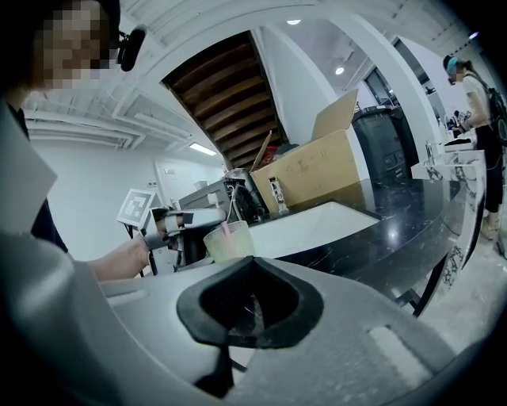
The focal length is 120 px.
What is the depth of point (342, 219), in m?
0.270
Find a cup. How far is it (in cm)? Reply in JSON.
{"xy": [230, 245], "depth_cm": 15.8}
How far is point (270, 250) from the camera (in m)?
0.266
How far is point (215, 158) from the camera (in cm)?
439.2
